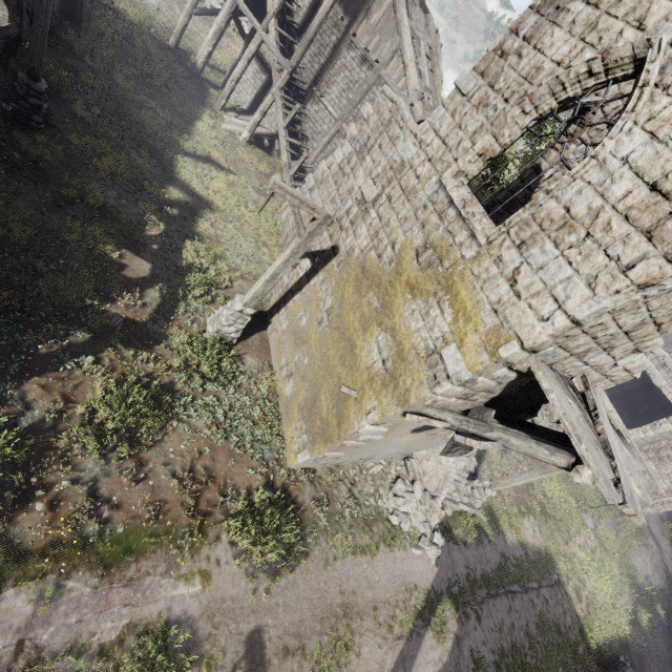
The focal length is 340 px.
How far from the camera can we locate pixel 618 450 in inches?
238

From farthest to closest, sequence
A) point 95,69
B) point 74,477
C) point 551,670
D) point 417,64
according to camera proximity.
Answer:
1. point 417,64
2. point 95,69
3. point 551,670
4. point 74,477

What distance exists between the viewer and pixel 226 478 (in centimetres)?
783

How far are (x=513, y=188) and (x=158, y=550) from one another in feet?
41.3

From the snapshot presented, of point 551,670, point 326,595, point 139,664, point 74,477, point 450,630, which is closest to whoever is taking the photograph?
point 139,664

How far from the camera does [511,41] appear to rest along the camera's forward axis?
6.67 metres

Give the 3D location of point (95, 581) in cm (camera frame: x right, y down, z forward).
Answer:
(-398, 405, 555)

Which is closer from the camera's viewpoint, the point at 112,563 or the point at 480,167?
the point at 112,563

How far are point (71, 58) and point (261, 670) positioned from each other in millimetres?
20145

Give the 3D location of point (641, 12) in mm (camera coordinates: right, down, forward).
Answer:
(4606, -4892, 5074)

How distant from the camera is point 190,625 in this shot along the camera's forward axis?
5.95m

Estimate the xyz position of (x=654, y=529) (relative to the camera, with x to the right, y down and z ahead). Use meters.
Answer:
(19.72, 11.99, 20.80)

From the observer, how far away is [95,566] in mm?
5664

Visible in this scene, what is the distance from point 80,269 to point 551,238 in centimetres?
1052

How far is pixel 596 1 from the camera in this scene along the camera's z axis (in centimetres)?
560

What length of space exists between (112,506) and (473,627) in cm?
1008

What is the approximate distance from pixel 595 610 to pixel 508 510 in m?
4.93

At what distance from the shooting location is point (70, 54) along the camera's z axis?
12789 mm

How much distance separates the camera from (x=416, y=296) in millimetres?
7008

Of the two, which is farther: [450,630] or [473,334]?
[450,630]

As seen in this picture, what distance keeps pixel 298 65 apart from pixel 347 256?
49.5ft

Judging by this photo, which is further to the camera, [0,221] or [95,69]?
[95,69]

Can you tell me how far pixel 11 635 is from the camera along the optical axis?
4.71 meters
